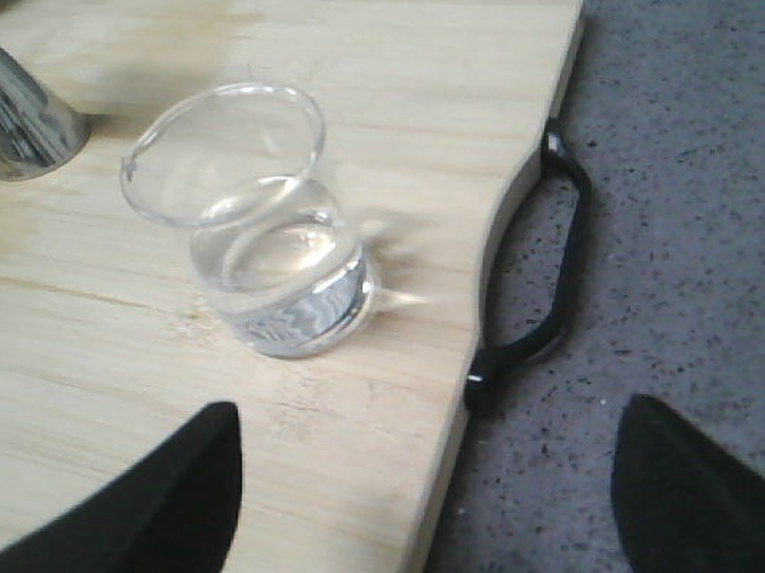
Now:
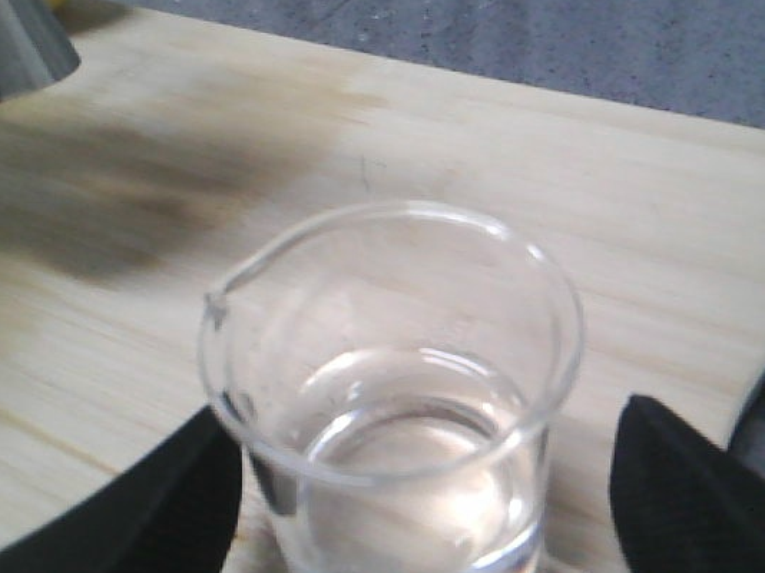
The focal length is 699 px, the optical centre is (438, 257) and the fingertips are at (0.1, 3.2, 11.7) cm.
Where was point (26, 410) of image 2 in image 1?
[46, 278]
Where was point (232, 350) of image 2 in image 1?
[145, 191]
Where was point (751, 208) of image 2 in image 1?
[534, 48]
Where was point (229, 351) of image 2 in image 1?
[143, 192]
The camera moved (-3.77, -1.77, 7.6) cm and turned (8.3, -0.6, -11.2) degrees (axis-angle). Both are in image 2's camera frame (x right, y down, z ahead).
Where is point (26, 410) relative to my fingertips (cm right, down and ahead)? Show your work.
In image 1: (46, 278)
Lens distortion: small
Without the rotation = (46, 278) rotated by (-8.3, 0.6, 11.2) degrees = (46, 303)
Parallax in y = 303 - 410 = -107 px
Pixels from centre = 303 - 257 = 46 px
Depth = (focal length · move down - pixels from centre · move ahead) / parallax = (699 · (-1.77) - 46 · 7.6) / (-107) = (-1237.23 - 349.6) / (-107) = -1586.83 / (-107) = 14.8 cm
Right of the camera = (x - centre x) · depth / focal length = (26 - 438) · 14.8 / 699 = -8.7 cm
Down from the camera = (y - centre y) · depth / focal length = (410 - 257) · 14.8 / 699 = 3.2 cm
Offset = (right, down, depth) - fingertips = (-8.7, 3.2, 14.8) - (0.1, 3.2, 11.7) = (-8.8, 0.0, 3.1) cm
Between the fingers? no
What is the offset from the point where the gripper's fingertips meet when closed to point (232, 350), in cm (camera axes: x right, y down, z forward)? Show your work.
In image 1: (145, 191)
Lens distortion: small
Without the rotation = (145, 191) rotated by (-8.3, 0.6, 11.2) degrees = (164, 238)
Parallax in y = 238 - 350 = -112 px
Pixels from centre = 238 - 257 = -19 px
Depth = (focal length · move down - pixels from centre · move ahead) / parallax = (699 · (-1.77) - (-19) · 7.6) / (-112) = (-1237.23 - (-144.4)) / (-112) = -1092.83 / (-112) = 9.8 cm
Right of the camera = (x - centre x) · depth / focal length = (232 - 438) · 9.8 / 699 = -2.9 cm
Down from the camera = (y - centre y) · depth / focal length = (350 - 257) · 9.8 / 699 = 1.3 cm
Offset = (right, down, depth) - fingertips = (-2.9, 1.3, 9.8) - (0.1, 3.2, 11.7) = (-3.0, -1.9, -1.9) cm
Between the fingers? no
